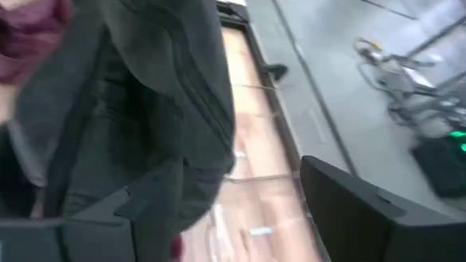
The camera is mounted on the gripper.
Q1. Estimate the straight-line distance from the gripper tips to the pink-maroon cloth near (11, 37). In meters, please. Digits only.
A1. 0.406

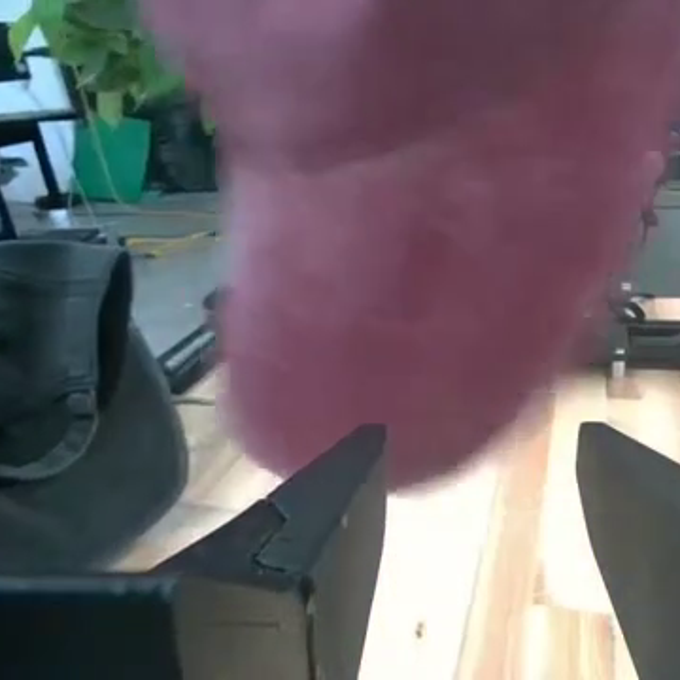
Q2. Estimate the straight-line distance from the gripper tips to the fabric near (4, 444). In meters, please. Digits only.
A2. 0.356

